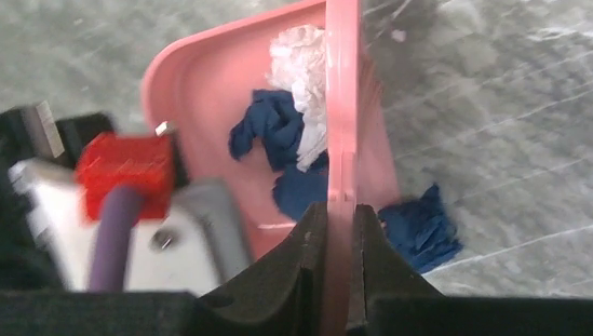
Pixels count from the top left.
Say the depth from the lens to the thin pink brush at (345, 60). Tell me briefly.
Looks like 13.5 centimetres.

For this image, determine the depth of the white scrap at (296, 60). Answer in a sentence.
Its depth is about 26.0 centimetres.

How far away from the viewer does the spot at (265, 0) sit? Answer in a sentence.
That's 26.7 centimetres.

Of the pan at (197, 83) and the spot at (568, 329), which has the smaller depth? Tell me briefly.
The spot at (568, 329), I think.

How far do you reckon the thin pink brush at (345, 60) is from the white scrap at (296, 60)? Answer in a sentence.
It comes to 12.9 centimetres.

